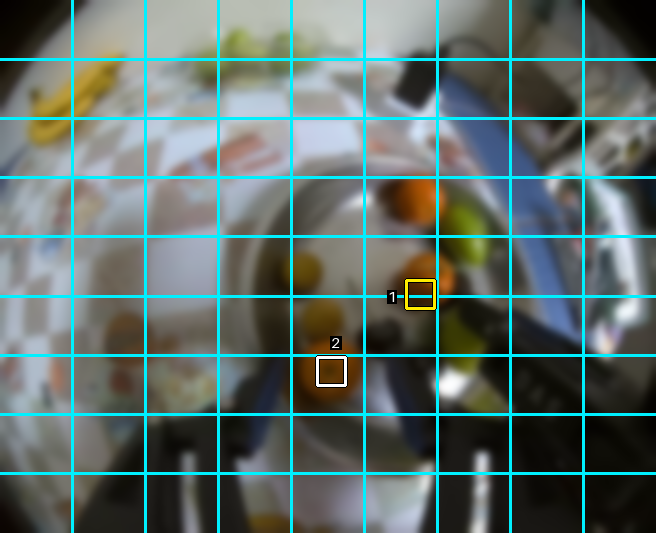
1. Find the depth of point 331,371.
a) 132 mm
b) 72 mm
a
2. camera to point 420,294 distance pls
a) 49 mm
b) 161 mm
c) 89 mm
b
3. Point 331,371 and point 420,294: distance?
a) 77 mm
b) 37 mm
a
